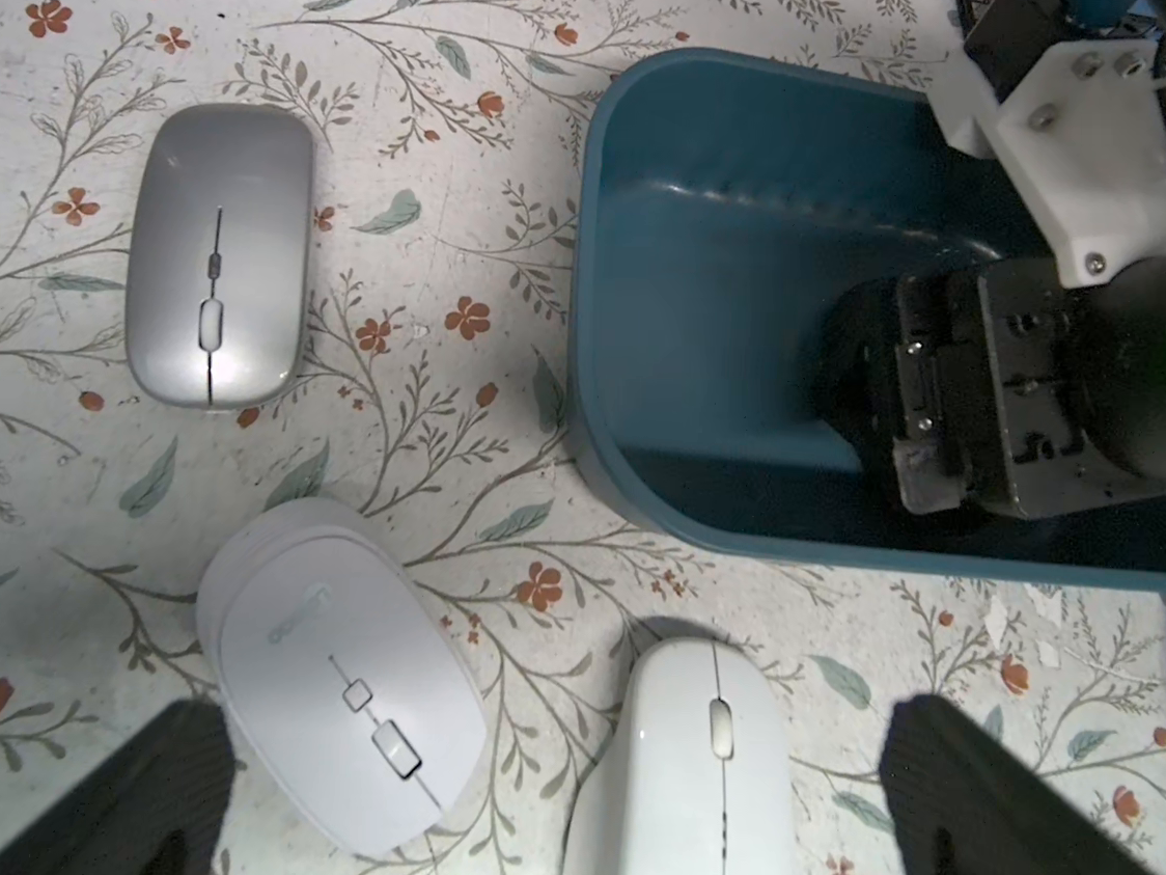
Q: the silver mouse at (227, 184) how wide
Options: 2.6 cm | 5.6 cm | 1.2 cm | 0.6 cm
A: 5.6 cm
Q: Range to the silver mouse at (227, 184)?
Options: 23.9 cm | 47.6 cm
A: 23.9 cm
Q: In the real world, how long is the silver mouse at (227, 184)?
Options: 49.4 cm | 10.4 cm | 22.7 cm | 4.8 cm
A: 10.4 cm
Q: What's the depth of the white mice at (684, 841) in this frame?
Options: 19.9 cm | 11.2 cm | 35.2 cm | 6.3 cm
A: 19.9 cm
